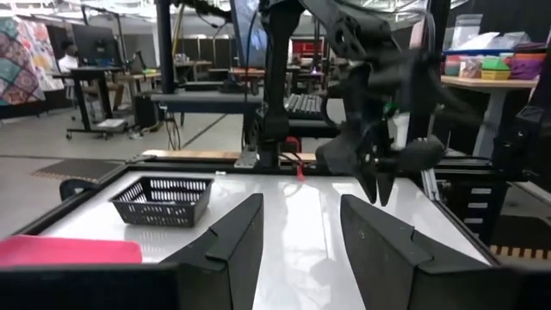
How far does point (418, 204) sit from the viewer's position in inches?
22.44

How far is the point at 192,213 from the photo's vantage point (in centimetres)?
47.2

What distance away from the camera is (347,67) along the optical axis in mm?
391

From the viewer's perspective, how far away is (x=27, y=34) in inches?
184.49

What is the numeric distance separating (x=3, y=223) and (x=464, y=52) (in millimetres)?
3683

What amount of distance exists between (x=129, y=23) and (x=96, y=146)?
2.565 meters

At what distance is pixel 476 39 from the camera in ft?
7.325

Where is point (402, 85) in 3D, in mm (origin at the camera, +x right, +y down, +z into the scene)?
(141, -81, 315)

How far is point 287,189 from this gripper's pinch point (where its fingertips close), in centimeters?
52.6

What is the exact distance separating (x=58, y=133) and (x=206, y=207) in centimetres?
467.8

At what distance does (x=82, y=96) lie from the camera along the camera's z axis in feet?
12.220

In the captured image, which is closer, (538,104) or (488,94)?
(538,104)

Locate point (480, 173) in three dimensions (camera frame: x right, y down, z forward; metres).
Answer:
(0.498, 0.039, 0.678)

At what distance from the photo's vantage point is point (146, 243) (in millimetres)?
446

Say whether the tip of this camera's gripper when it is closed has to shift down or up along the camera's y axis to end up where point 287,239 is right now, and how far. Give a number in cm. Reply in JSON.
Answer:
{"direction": "down", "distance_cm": 11.6}

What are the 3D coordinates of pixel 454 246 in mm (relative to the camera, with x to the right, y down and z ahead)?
(283, 143, 445)

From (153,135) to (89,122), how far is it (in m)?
0.953

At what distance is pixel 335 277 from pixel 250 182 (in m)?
0.339

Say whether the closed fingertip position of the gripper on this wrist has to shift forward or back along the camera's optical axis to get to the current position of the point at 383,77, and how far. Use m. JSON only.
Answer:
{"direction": "forward", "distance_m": 0.227}

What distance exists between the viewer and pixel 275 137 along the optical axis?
27.12 inches

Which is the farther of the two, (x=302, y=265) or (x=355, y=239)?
(x=302, y=265)

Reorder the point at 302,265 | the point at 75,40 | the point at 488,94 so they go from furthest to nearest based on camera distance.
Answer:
the point at 75,40 > the point at 488,94 > the point at 302,265

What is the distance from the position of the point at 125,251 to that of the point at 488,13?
370.0 centimetres

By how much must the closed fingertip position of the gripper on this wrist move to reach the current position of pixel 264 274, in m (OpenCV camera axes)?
(-0.029, 0.143, 0.276)

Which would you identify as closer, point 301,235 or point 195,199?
point 301,235

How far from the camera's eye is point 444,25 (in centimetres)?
57.7

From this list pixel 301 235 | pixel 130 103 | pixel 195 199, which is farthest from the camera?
pixel 130 103
